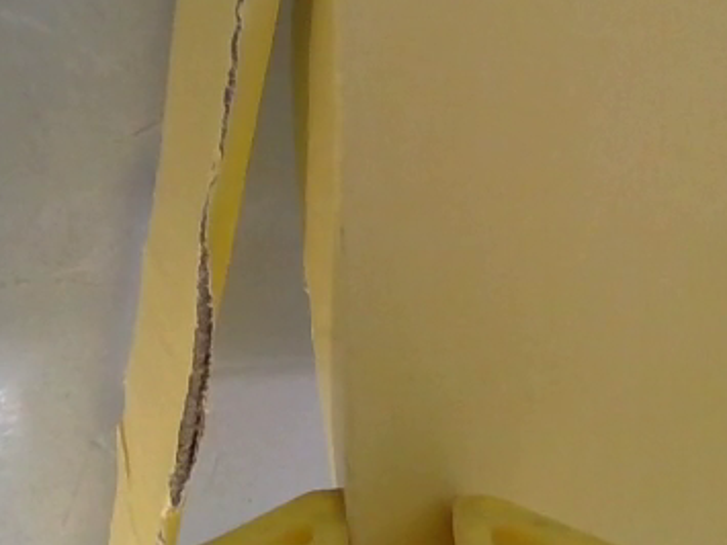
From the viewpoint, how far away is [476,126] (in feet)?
0.316

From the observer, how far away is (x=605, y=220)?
0.110 m

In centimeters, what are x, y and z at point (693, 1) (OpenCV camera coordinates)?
(5.2, -4.2, 12.2)

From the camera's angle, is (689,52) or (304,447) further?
(304,447)

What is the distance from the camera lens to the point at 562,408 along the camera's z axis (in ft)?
0.342

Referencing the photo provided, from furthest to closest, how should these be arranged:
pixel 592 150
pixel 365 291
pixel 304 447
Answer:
pixel 304 447
pixel 592 150
pixel 365 291

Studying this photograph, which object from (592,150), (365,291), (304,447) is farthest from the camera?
(304,447)

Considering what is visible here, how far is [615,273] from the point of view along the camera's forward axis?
0.111 metres

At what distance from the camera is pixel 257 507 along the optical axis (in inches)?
6.45

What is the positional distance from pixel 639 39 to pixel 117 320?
0.091 meters

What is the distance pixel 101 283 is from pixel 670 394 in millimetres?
88

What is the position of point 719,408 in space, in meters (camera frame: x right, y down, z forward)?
(0.057, 0.022, 0.128)

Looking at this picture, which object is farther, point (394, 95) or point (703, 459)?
point (703, 459)

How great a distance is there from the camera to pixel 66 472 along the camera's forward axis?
0.449 feet

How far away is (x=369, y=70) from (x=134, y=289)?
2.39 inches

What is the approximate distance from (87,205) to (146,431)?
34mm

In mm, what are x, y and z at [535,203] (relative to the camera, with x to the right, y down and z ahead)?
(22, -9, 102)

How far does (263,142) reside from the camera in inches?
5.18

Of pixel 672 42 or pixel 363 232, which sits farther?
pixel 672 42

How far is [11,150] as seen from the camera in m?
0.111

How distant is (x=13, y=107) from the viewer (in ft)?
0.356

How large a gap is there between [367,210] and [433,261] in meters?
0.010

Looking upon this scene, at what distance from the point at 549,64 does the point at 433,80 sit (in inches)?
0.79
